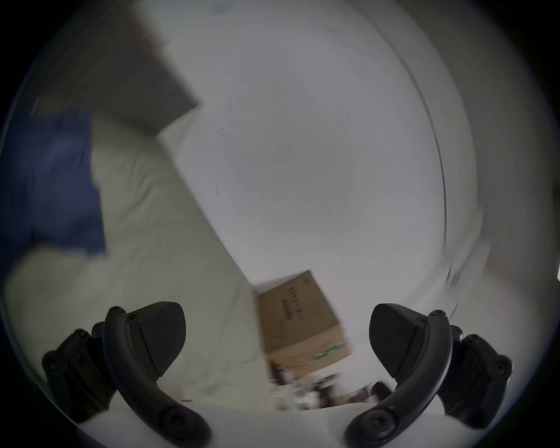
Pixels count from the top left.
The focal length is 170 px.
Q1. How far away from the viewer does point [305, 194] sit, in cm?
A1. Around 117.8 cm.

Q2. Which sits further from the lens, point [228, 327] or point [330, 172]?
A2. Point [330, 172].

Q3. From this vantage point, how far off is point [308, 268], in cm?
A3. Around 138.0 cm.

Q4. which is nearer, point [360, 341] or point [374, 122]
A4. Point [374, 122].

Q5. Guess how far point [199, 213] is from the lens. Use cm.
A5. Around 99.2 cm.

